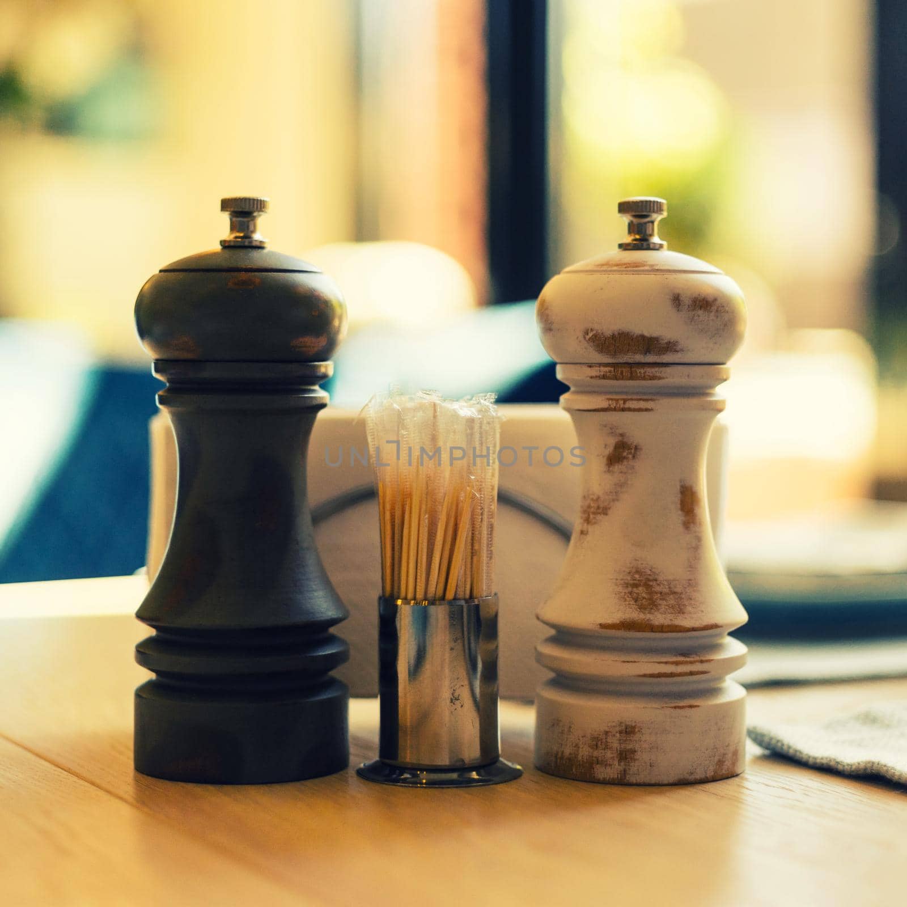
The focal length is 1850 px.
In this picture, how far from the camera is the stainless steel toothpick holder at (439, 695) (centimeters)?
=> 44.6 cm.
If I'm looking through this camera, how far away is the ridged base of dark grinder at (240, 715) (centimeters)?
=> 45.0 cm.
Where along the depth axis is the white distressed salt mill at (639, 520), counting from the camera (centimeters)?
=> 45.5 cm.
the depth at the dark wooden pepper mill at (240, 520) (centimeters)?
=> 45.8 cm.
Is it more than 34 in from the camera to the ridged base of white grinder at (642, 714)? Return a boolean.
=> False
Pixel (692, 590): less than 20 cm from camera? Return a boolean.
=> False
